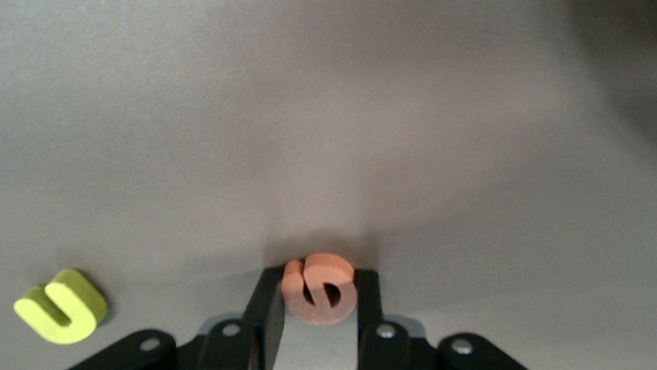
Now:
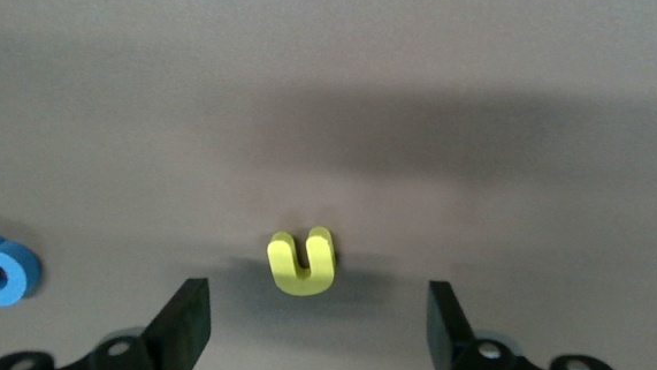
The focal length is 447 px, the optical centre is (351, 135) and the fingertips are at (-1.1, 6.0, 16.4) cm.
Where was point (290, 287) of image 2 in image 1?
[59, 337]
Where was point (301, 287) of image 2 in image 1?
[70, 335]
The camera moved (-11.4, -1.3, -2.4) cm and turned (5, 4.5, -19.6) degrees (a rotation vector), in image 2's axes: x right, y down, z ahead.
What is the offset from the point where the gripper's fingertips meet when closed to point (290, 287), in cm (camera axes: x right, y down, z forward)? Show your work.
Match in image 1: (59, 337)
Lens distortion: small
Without the rotation = (59, 337) rotated by (-5, -4.5, 19.6) degrees = (-70, 271)
Parallax in x = -70 - 290 = -360 px
Pixels from centre = -70 - 351 = -421 px
Depth = (focal length · move right - pixels from centre · move ahead) / parallax = (447 · (-11.4) - (-421) · (-2.4)) / (-360) = (-5095.8 - 1010.4) / (-360) = -6106.2 / (-360) = 17.0 cm
Right of the camera = (x - centre x) · depth / focal length = (290 - 351) · 17.0 / 447 = -2.3 cm
Down from the camera = (y - centre y) · depth / focal length = (287 - 135) · 17.0 / 447 = 5.8 cm
Offset = (right, down, depth) - fingertips = (-2.3, 5.8, 17.0) - (-1.1, 6.0, 16.4) = (-1.2, -0.2, 0.6) cm
Between the fingers? maybe
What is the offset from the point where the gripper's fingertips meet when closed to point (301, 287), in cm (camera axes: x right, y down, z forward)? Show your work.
Match in image 1: (70, 335)
Lens distortion: small
Without the rotation = (70, 335) rotated by (-5, -4.5, 19.6) degrees = (-57, 272)
Parallax in x = -57 - 301 = -358 px
Pixels from centre = -57 - 351 = -408 px
Depth = (focal length · move right - pixels from centre · move ahead) / parallax = (447 · (-11.4) - (-408) · (-2.4)) / (-358) = (-5095.8 - 979.2) / (-358) = -6075 / (-358) = 17.0 cm
Right of the camera = (x - centre x) · depth / focal length = (301 - 351) · 17.0 / 447 = -1.9 cm
Down from the camera = (y - centre y) · depth / focal length = (287 - 135) · 17.0 / 447 = 5.8 cm
Offset = (right, down, depth) - fingertips = (-1.9, 5.8, 17.0) - (-1.1, 6.0, 16.4) = (-0.8, -0.2, 0.6) cm
Between the fingers? maybe
